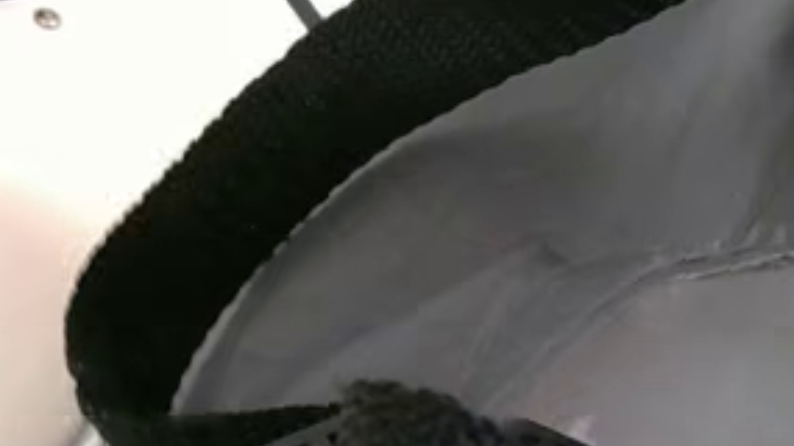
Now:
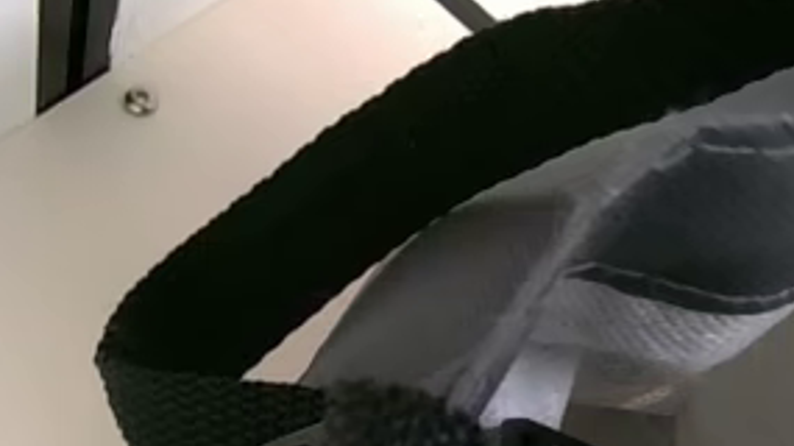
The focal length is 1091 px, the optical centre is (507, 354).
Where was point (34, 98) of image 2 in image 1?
out of view
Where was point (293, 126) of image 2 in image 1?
[160, 70]
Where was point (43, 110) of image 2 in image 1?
out of view
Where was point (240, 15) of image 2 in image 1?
out of view
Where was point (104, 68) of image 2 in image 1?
out of view
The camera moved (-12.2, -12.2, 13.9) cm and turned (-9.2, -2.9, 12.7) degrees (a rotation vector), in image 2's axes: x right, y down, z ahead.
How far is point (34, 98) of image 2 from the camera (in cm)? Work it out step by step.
Same point in image 1: out of view, so can't triangulate
Depth by eye ≈ 42.4 cm
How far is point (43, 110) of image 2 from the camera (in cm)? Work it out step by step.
Same point in image 1: out of view, so can't triangulate
Depth by eye ≈ 43.2 cm
